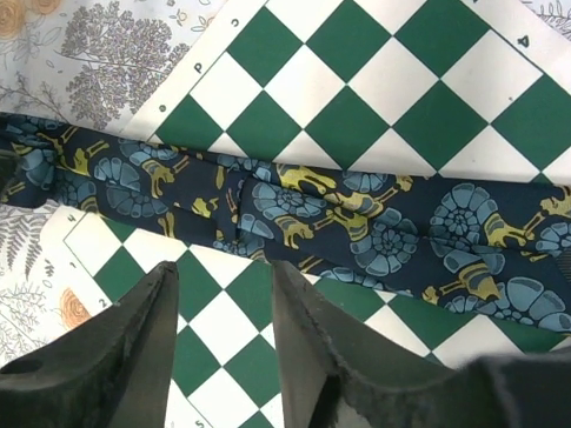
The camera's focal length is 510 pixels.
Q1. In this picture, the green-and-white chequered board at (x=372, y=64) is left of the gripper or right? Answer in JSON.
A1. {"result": "right"}

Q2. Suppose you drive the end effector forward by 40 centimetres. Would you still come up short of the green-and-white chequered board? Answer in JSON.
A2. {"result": false}

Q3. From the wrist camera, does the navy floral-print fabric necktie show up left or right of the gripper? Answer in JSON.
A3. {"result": "right"}

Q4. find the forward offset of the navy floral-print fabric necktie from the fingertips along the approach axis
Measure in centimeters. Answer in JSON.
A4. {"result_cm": 6.7}

